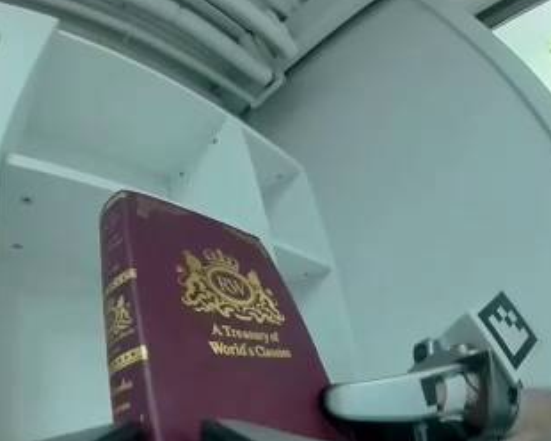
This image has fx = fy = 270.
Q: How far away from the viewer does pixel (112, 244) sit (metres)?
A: 0.137 m.
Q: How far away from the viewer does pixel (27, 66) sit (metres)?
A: 0.224 m.
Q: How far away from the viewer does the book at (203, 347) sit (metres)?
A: 0.126 m.
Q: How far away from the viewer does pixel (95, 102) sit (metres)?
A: 0.447 m.
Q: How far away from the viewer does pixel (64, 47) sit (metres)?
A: 0.343 m.
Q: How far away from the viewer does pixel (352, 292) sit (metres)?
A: 0.973 m.
